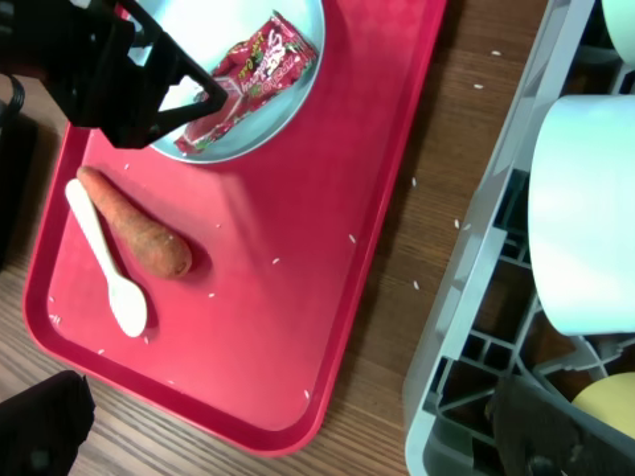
The black tray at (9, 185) is located 0.421 m from the end effector's fingertips.
